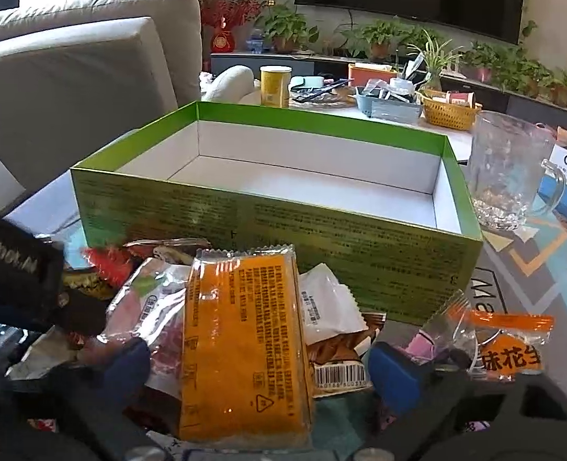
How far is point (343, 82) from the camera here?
3.714 ft

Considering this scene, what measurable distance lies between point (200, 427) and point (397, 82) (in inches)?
45.15

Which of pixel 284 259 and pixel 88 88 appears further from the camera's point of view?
pixel 88 88

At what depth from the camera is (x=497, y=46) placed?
2181 mm

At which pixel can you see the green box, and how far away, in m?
(277, 228), 0.218 m

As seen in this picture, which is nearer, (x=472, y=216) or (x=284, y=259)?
(x=284, y=259)

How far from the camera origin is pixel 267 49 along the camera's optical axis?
2.357m

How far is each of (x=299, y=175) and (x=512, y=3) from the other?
8.849ft

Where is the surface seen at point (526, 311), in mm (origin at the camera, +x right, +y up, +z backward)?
(179, -56, -240)

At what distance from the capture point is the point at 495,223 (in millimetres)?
339

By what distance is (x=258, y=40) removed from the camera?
233.6 centimetres

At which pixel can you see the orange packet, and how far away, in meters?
(243,349), 0.126 meters

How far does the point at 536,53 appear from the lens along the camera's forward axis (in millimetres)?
2137

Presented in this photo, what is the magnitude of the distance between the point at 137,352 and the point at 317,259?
0.128 meters

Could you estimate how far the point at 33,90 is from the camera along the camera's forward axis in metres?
0.616

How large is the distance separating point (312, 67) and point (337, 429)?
2.408 m

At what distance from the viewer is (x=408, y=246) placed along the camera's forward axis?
205 mm

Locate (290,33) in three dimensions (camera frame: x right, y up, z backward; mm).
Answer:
(55, 1240, -2228)

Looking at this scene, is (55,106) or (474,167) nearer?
(474,167)
